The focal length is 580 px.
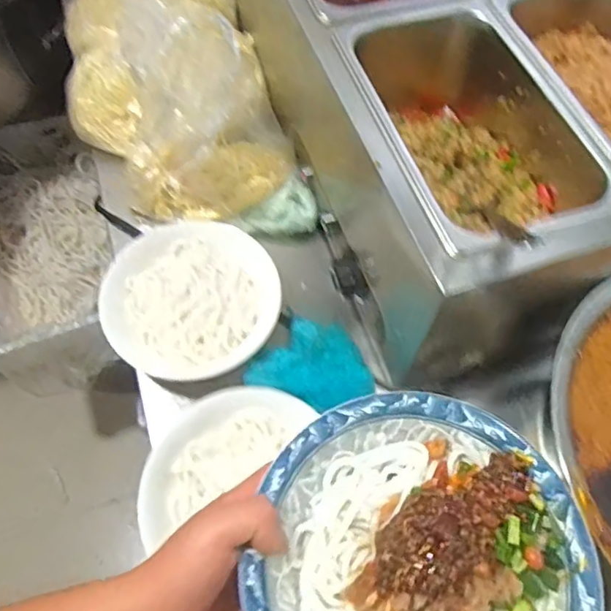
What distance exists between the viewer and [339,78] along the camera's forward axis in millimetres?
474

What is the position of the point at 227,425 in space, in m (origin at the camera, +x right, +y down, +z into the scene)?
(-0.070, 0.107, 0.534)

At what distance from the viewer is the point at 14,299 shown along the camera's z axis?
1.034 meters

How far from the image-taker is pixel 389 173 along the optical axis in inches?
17.22

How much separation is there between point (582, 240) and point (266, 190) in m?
0.358

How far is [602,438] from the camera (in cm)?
44.8

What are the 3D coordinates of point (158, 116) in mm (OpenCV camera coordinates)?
(-141, -181, 536)

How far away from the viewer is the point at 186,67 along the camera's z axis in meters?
0.536

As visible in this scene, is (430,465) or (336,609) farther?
(430,465)

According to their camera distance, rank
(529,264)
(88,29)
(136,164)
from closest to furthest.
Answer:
1. (529,264)
2. (136,164)
3. (88,29)

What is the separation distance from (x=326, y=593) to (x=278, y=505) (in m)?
0.051

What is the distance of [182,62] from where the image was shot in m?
0.531

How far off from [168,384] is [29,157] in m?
0.800

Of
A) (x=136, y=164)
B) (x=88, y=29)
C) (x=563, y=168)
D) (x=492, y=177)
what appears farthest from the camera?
(x=88, y=29)

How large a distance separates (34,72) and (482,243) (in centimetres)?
99.3

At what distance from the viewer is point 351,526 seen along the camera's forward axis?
1.138ft

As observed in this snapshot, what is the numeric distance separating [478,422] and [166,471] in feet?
0.927

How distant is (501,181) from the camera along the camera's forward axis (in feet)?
1.724

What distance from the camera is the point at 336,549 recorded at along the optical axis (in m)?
0.342

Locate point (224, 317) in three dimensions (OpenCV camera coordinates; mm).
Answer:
(-79, 10, 570)

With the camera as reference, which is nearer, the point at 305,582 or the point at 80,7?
the point at 305,582

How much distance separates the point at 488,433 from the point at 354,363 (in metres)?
0.222

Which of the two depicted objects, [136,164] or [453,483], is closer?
[453,483]
